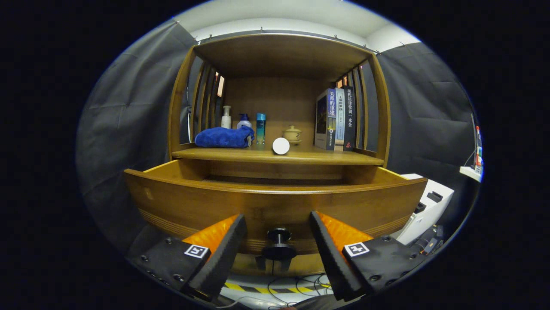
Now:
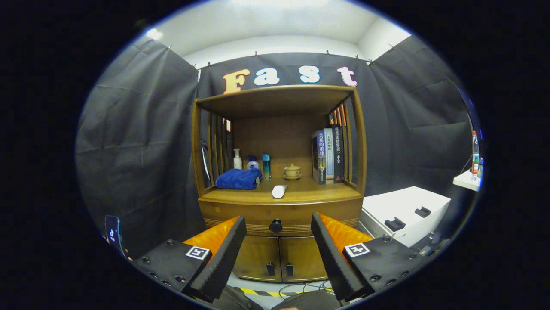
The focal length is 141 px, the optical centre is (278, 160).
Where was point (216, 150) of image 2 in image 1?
[203, 101]
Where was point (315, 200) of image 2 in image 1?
[331, 161]
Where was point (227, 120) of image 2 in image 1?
[221, 77]
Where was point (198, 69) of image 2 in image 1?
[198, 41]
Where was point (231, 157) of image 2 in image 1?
[219, 116]
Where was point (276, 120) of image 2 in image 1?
[277, 81]
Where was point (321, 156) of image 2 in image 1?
[331, 116]
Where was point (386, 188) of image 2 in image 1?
hidden
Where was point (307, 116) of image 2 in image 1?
[312, 81]
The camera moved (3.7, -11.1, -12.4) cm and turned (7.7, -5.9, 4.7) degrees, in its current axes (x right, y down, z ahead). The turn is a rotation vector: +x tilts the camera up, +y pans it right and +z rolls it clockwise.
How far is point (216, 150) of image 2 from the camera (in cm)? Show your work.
Same point in image 1: (203, 101)
Lens distortion: too large to triangulate
Estimated depth ≈ 58.9 cm
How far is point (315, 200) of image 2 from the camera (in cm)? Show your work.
Same point in image 1: (331, 161)
Lens distortion: too large to triangulate
Estimated depth ≈ 40.6 cm
